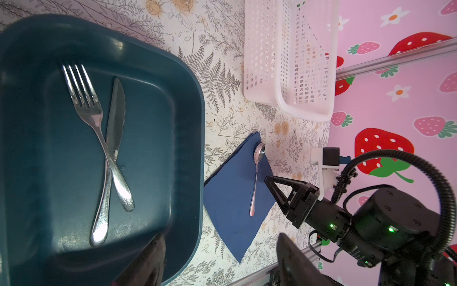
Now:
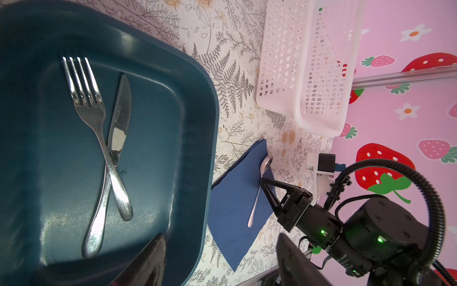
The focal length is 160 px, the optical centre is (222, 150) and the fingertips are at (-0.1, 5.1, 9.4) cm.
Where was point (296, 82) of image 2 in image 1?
[275, 71]
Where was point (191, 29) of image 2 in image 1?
[175, 34]
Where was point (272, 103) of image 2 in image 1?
[258, 94]
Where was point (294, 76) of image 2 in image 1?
[273, 65]
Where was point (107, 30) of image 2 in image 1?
[100, 38]
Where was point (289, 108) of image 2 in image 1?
[272, 96]
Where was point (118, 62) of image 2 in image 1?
[110, 67]
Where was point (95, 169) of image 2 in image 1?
[97, 164]
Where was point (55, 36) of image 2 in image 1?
[54, 47]
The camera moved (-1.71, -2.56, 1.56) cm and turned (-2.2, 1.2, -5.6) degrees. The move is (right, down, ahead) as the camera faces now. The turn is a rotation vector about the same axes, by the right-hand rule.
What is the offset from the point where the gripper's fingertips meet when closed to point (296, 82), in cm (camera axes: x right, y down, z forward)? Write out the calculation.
Match in image 1: (275, 71)
Lens distortion: small
Without the rotation = (275, 71) rotated by (2.2, -1.2, 5.6) degrees = (280, 69)
Parallax in x = 280 - 296 = -16 px
Pixels from centre = 280 - 222 = 58 px
Depth = (focal length * move right - pixels from centre * move ahead) / parallax = (160 * (-1.71) - 58 * 1.56) / (-16) = (-273.6 - 90.48) / (-16) = -364.08 / (-16) = 22.8 cm
Right of the camera ≈ 10.7 cm
Down from the camera ≈ -9.0 cm
From the fingertips = (right, down, depth) - fingertips = (10.7, -9.0, 22.8) - (-0.1, 5.1, 9.4) = (10.8, -14.1, 13.4) cm
If I closed now, would that point be between the fingertips? no
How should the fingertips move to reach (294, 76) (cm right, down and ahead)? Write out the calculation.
Match in image 1: (273, 65)
Lens distortion: small
Without the rotation = (273, 65) rotated by (2.2, -1.2, 5.6) degrees = (279, 63)
Parallax in x = 279 - 294 = -15 px
Pixels from centre = 279 - 222 = 57 px
Depth = (focal length * move right - pixels from centre * move ahead) / parallax = (160 * (-1.71) - 57 * 1.56) / (-15) = (-273.6 - 88.92) / (-15) = -362.52 / (-15) = 24.2 cm
Right of the camera ≈ 11.0 cm
Down from the camera ≈ -10.5 cm
From the fingertips = (right, down, depth) - fingertips = (11.0, -10.5, 24.2) - (-0.1, 5.1, 9.4) = (11.1, -15.6, 14.8) cm
If I closed now, would that point be between the fingertips? no
